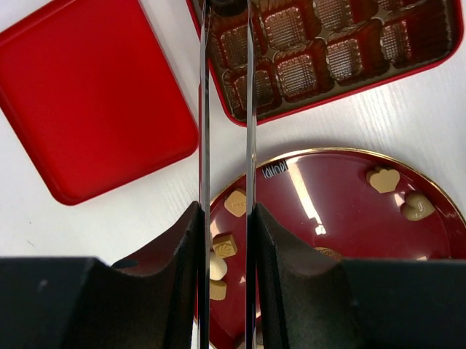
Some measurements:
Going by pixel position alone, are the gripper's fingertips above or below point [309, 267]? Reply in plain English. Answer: The gripper's fingertips appear above point [309, 267] in the image.
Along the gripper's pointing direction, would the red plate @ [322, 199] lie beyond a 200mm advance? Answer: No
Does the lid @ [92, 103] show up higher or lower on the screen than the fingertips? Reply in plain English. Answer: In the picture, the lid @ [92, 103] appears higher than the fingertips.
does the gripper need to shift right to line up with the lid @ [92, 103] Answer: No
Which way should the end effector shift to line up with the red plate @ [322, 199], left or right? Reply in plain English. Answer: For alignment with the red plate @ [322, 199], the direction of travel is right.
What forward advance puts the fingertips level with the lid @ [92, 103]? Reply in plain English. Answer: The approach depth from the fingertips to the lid @ [92, 103] is about 171mm.
